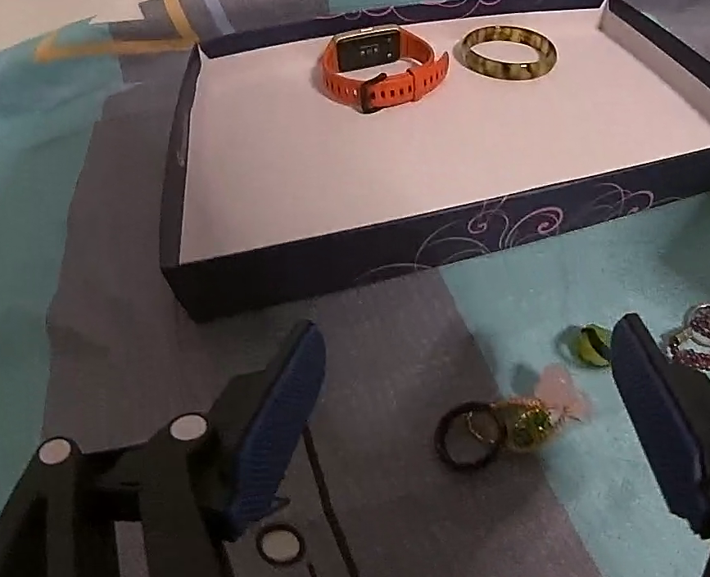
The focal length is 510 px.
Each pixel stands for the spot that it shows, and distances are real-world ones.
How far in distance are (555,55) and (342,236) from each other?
0.204 meters

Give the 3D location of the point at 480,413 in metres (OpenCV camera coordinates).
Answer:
(0.038, 0.041, 0.154)

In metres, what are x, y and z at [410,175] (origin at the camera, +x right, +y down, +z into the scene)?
(0.025, -0.051, 0.223)

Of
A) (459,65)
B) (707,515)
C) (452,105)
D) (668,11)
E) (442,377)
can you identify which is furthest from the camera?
(668,11)

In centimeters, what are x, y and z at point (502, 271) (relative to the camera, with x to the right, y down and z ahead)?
(5.6, -0.6, 18.8)

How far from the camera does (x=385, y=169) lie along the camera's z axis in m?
0.228

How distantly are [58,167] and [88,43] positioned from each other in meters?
0.120

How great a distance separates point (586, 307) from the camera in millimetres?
173

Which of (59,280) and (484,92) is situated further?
(484,92)

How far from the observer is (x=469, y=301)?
182mm

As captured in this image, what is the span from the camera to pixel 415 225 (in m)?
0.170

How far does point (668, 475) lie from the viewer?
73 millimetres

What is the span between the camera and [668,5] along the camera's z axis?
0.355 m

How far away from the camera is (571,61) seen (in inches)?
10.94

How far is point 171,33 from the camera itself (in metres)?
0.321

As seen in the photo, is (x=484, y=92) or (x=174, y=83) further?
(x=174, y=83)

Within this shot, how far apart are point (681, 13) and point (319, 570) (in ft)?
1.737

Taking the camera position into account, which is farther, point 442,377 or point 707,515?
point 442,377

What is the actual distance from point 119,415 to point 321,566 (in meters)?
0.087

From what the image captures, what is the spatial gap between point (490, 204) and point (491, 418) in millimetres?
74

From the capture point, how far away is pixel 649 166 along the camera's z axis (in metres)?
0.171

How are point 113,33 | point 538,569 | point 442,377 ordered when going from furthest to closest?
point 113,33, point 442,377, point 538,569

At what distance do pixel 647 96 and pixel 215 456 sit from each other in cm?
29.7
